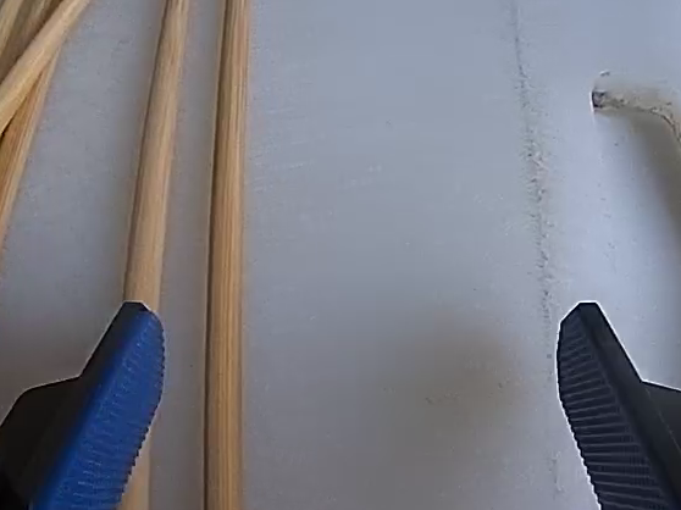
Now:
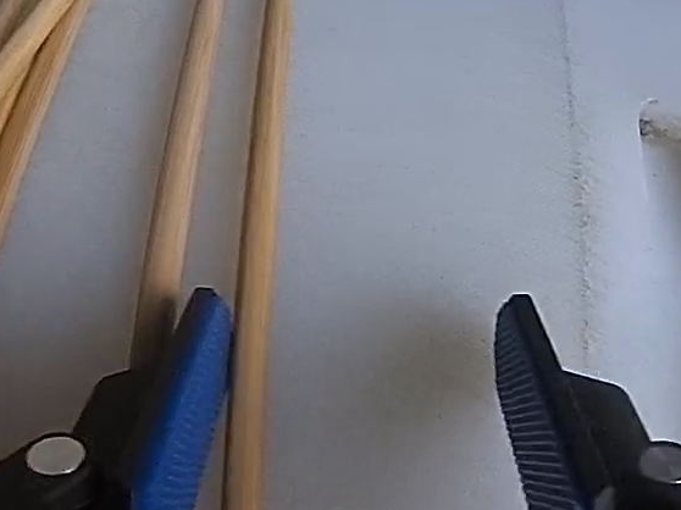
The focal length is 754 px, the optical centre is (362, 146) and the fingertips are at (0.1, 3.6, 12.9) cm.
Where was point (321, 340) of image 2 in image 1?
[294, 339]
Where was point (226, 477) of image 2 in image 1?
[205, 485]
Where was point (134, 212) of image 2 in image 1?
[117, 229]
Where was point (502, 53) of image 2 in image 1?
[455, 42]
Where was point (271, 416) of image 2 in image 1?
[247, 422]
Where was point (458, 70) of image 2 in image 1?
[413, 64]
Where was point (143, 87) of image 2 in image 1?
[120, 109]
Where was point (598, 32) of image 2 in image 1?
[550, 11]
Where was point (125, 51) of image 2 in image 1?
[102, 77]
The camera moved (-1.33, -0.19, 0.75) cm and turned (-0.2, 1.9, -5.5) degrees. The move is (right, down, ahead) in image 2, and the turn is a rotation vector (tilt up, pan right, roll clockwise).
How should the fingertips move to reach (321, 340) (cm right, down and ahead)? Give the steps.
Match in image 1: (294, 339)
Lens distortion: small
Corrected for the turn = (294, 339) rotated by (0.2, -1.9, 5.5) degrees = (251, 328)
Disparity in x = 251 − 321 = -70 px
Pixels from centre = 251 − 362 = -111 px
Depth = (focal length × move right − pixels from centre × move ahead) / disparity = (754 × (-1.33) − (-111) × 0.75) / (-70) = (-1002.82 − (-83.25)) / (-70) = -919.57 / (-70) = 13.1 cm
Right of the camera = (x − centre x) × depth / focal length = (321 − 362) × 13.1 / 754 = -0.7 cm
Down from the camera = (y − centre y) × depth / focal length = (340 − 146) × 13.1 / 754 = 3.4 cm
From the fingertips = (right, down, depth) − fingertips = (-0.7, 3.4, 13.1) − (0.1, 3.6, 12.9) = (-0.8, -0.2, 0.2) cm
Between the fingers? yes
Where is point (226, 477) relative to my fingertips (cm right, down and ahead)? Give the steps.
Match in image 1: (205, 485)
Lens distortion: large, but it has little effect on this depth
Corrected for the turn = (205, 485) rotated by (0.2, -1.9, 5.5) degrees = (147, 467)
Disparity in x = 147 − 226 = -79 px
Pixels from centre = 147 − 362 = -215 px
Depth = (focal length × move right − pixels from centre × move ahead) / disparity = (754 × (-1.33) − (-215) × 0.75) / (-79) = (-1002.82 − (-161.25)) / (-79) = -841.57 / (-79) = 10.7 cm
Right of the camera ≈ -2.1 cm
Down from the camera ≈ 5.1 cm
From the fingertips = (right, down, depth) − fingertips = (-2.1, 5.1, 10.7) − (0.1, 3.6, 12.9) = (-2.2, 1.5, -2.2) cm
Between the fingers? maybe
